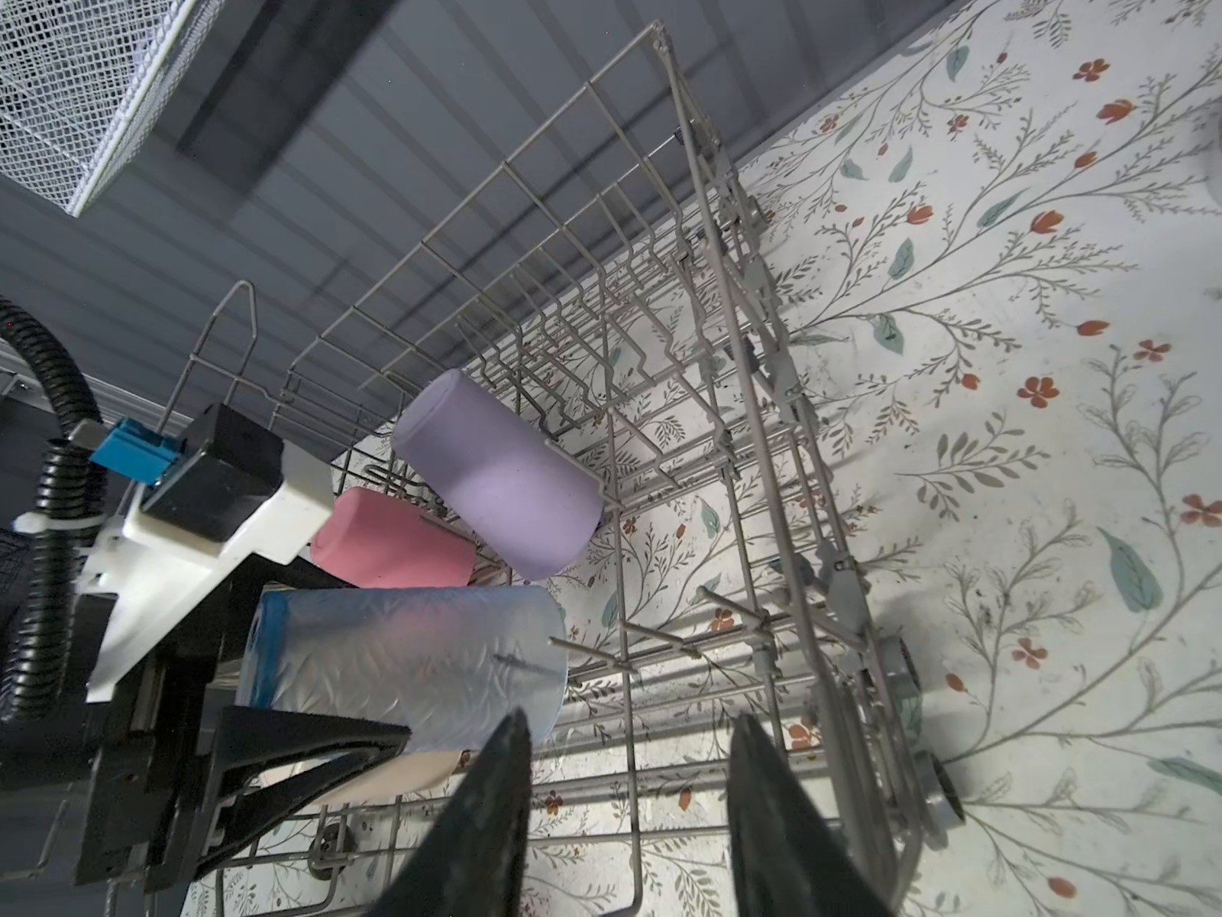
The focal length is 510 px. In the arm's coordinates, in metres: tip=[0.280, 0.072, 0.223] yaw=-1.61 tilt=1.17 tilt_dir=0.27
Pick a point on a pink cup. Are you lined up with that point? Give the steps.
Pink cup: at (383, 545)
Where the gripper would land if lowered vertically: (896, 786)
Error right in the image ≈ -0.287 m
Error up in the image ≈ 0.149 m
Image right, in the arm's axes = (cos(yaw), sin(yaw)) = (cos(-1.61), sin(-1.61)) = (-0.039, -0.999)
Image up, in the arm's axes = (-sin(yaw), cos(yaw)) = (0.999, -0.039)
Move = error right × image right + error up × image up = -0.287 × (-0.039, -0.999) + 0.149 × (0.999, -0.039) = (0.160, 0.281) m
Goal = tip + move = (0.280, 0.072) + (0.160, 0.281) = (0.440, 0.353) m
Length of the move = √(0.160² + 0.281²) = 0.323 m
Lined up (within 0.02 m)? 0.323 ≥ 0.02, so no
